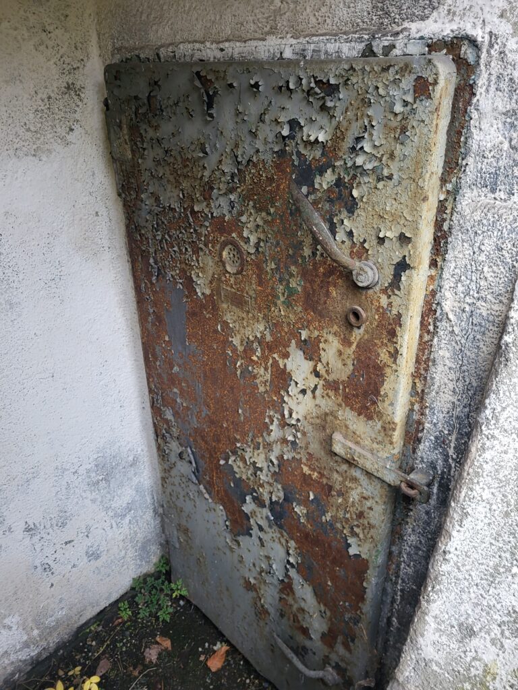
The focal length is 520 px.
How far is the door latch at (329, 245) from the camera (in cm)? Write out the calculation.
Edge pixels: (290, 192), (377, 283)
True span ≈ 20.3 cm
Span in pixels = √((377 − 290)² + (283 − 192)²) = 126 px
Distance = focal length × true span / span in pixels = 520 × 20.3 / 126 = 83.8 cm
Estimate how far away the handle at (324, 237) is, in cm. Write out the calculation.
Edge pixels: (290, 192), (378, 282)
True span ≈ 20.3 cm
Span in pixels = √((378 − 290)² + (282 − 192)²) = 126 px
Distance = focal length × true span / span in pixels = 520 × 20.3 / 126 = 83.8 cm
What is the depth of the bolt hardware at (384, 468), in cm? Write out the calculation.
Edge pixels: (331, 446), (429, 490)
True span ≈ 20.4 cm
Span in pixels = √((429 − 331)² + (490 − 446)²) = 107 px
Distance = focal length × true span / span in pixels = 520 × 20.4 / 107 = 99.1 cm
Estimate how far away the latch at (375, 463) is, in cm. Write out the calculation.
Edge pixels: (331, 441), (429, 491)
True span ≈ 20.8 cm
Span in pixels = √((429 − 331)² + (491 − 441)²) = 110 px
Distance = focal length × true span / span in pixels = 520 × 20.8 / 110 = 98.3 cm
